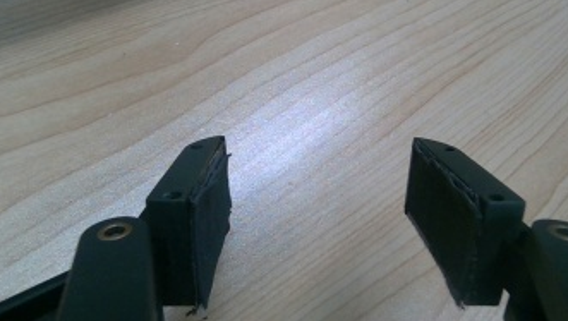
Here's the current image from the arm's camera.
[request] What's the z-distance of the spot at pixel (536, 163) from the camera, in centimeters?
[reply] About 17 centimeters from the camera.
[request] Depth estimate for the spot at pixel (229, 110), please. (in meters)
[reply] 0.14 meters or so.
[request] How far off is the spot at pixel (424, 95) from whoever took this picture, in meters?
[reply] 0.17 meters, roughly.
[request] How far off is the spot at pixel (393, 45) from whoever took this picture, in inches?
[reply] Depth: 7 inches.
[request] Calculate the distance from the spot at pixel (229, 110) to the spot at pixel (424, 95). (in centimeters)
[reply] ~9 centimeters
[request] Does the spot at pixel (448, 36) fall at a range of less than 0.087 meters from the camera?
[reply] no
